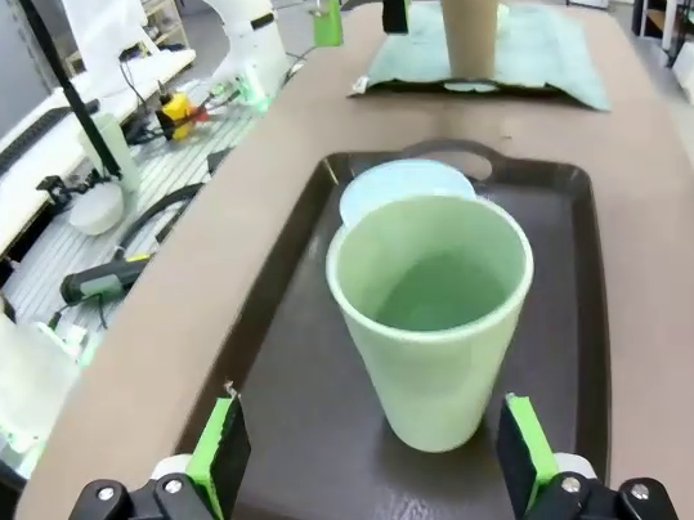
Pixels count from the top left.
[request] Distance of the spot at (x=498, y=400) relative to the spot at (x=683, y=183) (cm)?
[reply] 35.4
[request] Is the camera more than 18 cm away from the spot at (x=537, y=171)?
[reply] yes
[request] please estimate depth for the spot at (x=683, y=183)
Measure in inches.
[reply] 16.8
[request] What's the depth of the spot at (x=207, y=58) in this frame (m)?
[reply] 3.487
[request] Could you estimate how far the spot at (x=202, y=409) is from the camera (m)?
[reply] 0.320
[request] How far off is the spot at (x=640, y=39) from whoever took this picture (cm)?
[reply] 266.1
